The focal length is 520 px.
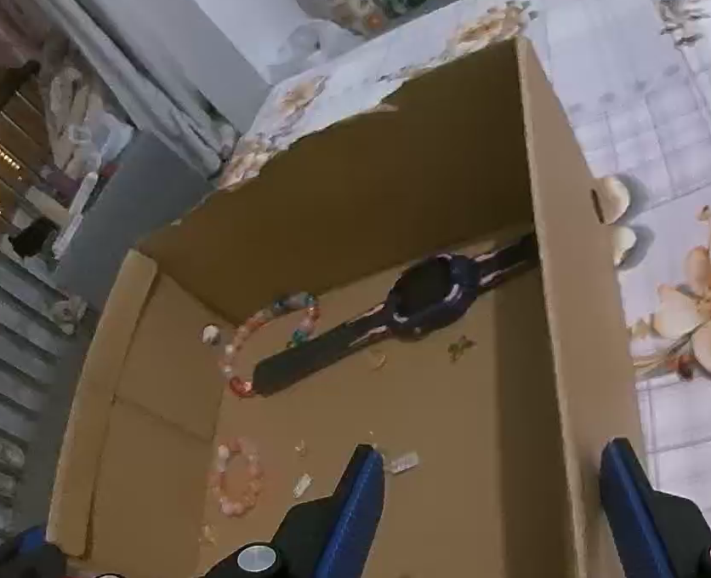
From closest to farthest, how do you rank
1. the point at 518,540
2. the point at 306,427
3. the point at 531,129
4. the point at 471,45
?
the point at 531,129
the point at 518,540
the point at 306,427
the point at 471,45

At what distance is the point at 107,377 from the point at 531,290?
0.269 metres

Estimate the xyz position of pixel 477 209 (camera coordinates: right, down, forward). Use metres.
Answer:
(0.067, -0.045, 0.285)

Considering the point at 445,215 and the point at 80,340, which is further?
the point at 80,340

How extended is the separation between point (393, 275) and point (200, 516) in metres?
0.212

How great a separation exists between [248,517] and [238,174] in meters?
0.421

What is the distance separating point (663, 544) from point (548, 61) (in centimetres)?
39.8

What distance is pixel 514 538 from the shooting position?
0.198 meters

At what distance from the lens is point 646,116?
0.892 feet

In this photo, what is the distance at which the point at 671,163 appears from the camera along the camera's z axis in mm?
240

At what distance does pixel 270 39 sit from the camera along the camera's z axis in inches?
73.18

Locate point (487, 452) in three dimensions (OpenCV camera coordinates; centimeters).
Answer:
(6.0, 7.6, 22.8)

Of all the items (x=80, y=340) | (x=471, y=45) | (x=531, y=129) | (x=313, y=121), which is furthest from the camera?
(x=80, y=340)

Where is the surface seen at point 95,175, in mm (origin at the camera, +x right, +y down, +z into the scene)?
(-876, -373, 1551)

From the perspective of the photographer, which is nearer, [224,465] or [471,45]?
[224,465]

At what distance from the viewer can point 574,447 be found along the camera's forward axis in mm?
102

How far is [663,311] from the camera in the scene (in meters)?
0.206

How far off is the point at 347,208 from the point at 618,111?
0.601ft

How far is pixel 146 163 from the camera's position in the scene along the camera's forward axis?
1.576m

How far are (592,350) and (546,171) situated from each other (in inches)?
2.35

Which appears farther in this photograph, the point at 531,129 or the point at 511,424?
the point at 511,424

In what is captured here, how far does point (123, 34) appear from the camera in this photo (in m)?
1.622

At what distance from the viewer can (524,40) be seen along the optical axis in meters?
0.202
